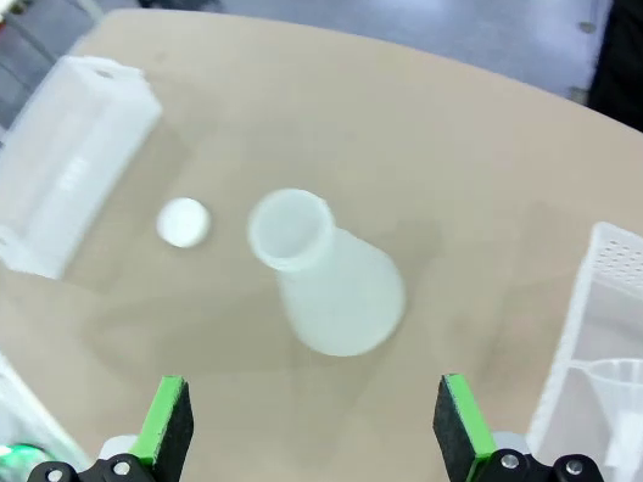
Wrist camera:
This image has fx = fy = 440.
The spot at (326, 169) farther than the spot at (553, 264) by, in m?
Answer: 0.092
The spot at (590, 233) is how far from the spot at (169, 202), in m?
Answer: 0.446
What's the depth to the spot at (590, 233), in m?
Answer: 0.361
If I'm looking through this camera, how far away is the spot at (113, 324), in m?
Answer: 0.450
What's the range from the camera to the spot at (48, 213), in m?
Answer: 0.449
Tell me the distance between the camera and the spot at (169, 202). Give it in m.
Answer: 0.489
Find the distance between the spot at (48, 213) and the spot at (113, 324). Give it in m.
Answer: 0.155
